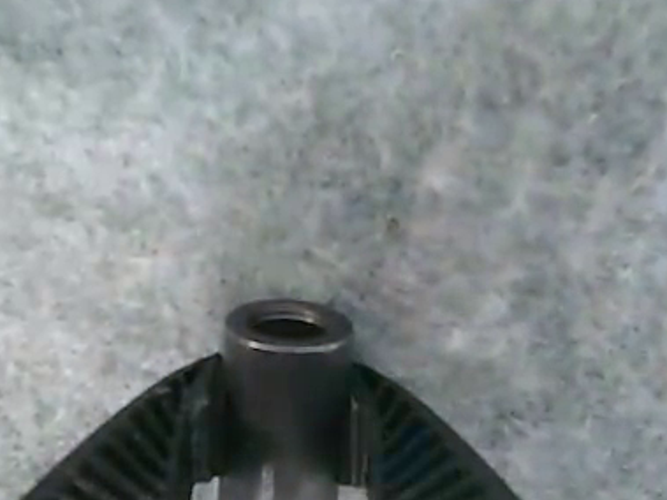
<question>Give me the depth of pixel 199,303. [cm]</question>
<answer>12.3 cm</answer>
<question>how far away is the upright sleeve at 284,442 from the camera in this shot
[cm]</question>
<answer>11.1 cm</answer>
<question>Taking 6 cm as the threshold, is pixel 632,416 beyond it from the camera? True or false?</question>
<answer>true</answer>
